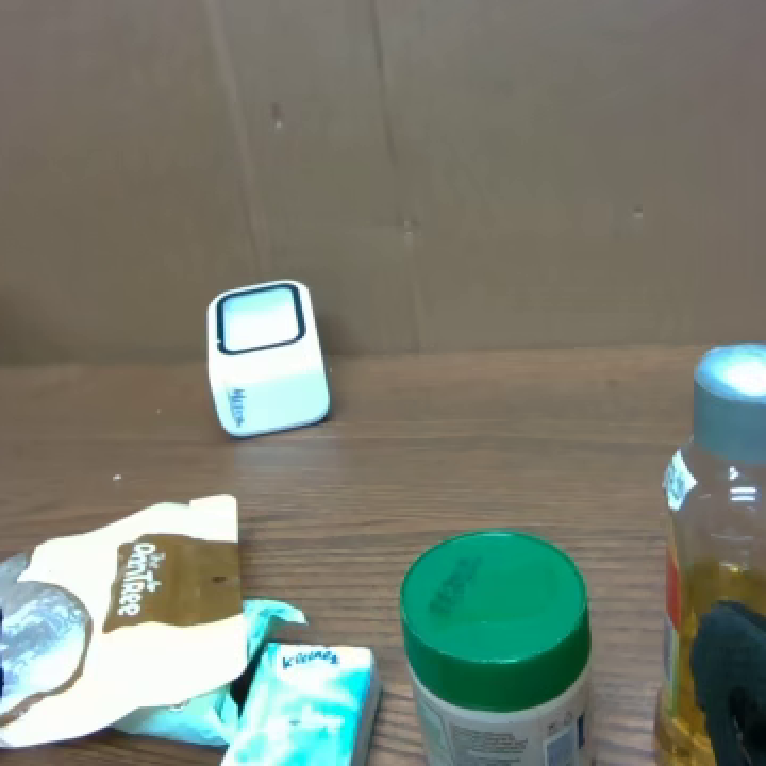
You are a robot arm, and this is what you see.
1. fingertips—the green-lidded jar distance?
15.9 cm.
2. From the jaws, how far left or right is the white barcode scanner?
7.6 cm left.
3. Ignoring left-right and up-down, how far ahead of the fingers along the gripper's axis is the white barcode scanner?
41.7 cm.
